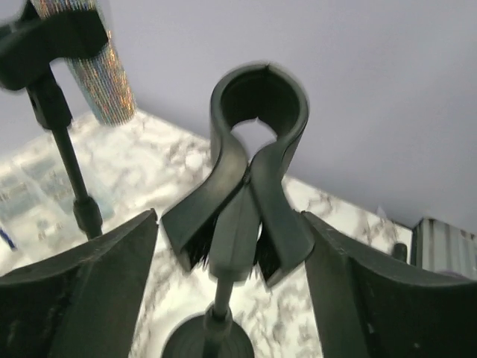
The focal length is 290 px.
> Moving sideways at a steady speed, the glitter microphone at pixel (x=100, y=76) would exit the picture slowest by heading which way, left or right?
Right
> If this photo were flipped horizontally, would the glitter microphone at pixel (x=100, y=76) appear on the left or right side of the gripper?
Right
